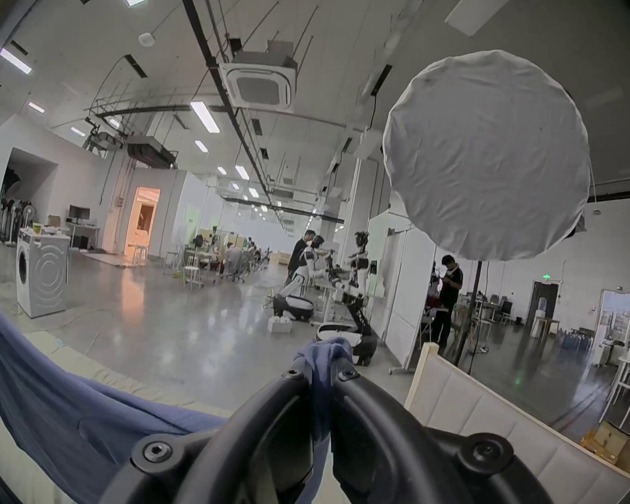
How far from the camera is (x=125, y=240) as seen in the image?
5543mm

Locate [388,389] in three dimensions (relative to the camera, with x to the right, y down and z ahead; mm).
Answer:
(722, 1354, 1888)

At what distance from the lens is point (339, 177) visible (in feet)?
23.32

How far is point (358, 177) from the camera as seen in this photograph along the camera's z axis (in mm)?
5901

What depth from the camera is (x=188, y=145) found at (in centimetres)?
622.6

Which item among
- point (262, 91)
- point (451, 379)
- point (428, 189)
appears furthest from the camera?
point (262, 91)

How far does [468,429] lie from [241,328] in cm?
294.4

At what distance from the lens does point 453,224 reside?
80.2 cm

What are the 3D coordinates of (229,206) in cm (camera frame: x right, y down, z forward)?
(-276.9, -149.3, 694.0)

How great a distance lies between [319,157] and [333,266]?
587.4cm

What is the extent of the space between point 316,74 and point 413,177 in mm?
4901

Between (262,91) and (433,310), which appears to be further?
(433,310)

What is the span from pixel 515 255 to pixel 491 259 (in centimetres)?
11.2

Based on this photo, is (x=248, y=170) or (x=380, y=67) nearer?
(x=380, y=67)

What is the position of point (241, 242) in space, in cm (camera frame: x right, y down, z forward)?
(-224.6, -31.2, 673.1)

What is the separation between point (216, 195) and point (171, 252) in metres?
2.34

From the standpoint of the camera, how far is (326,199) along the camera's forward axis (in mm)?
7223

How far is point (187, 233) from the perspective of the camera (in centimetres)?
663.6

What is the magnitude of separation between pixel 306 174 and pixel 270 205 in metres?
1.75

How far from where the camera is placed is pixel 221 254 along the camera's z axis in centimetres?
649.8

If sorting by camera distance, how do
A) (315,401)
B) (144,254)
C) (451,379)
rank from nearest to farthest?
(315,401) < (451,379) < (144,254)

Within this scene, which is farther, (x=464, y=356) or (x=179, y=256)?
(x=179, y=256)

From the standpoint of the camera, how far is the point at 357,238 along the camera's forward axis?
262.1 cm
